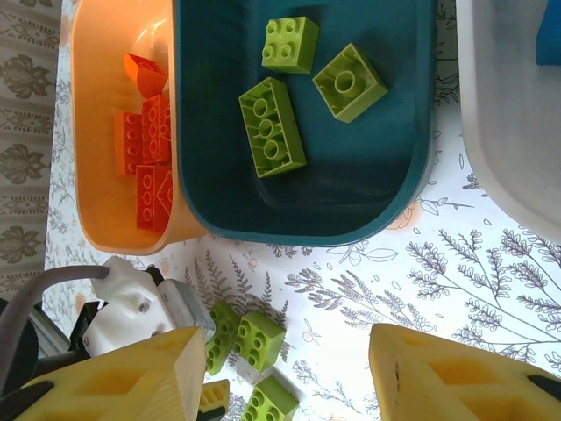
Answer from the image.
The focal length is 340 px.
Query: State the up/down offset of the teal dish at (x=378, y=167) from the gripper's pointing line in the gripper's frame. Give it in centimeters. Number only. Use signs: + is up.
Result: +0.6
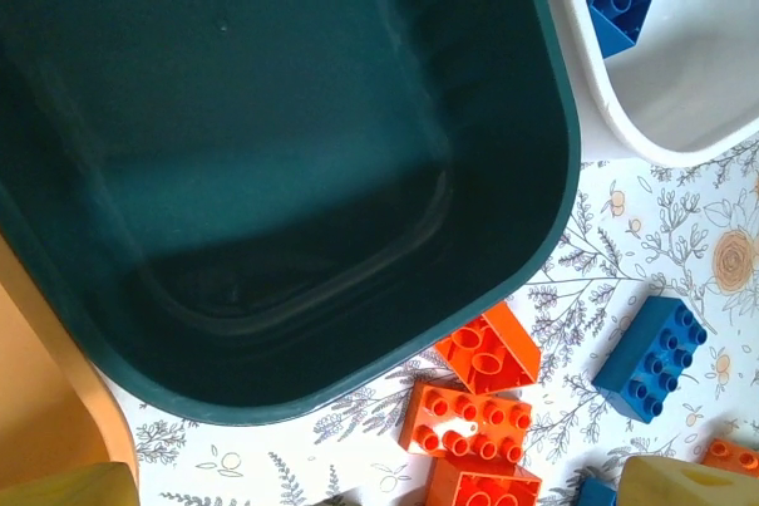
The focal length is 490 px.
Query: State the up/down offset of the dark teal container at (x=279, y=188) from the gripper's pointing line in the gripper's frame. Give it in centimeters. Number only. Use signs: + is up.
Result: +2.8
